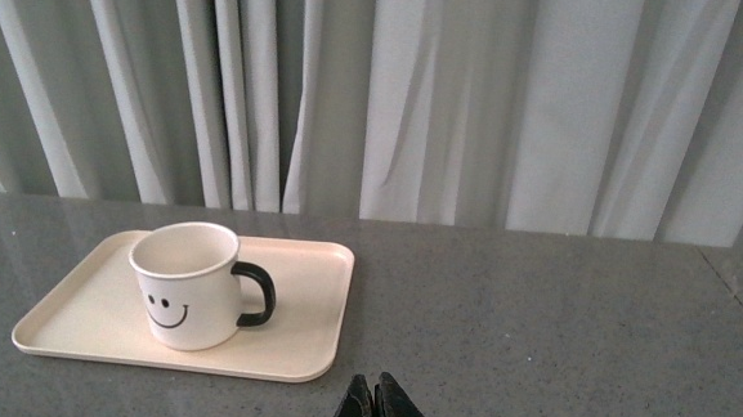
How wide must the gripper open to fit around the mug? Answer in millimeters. Just about 102 millimeters.
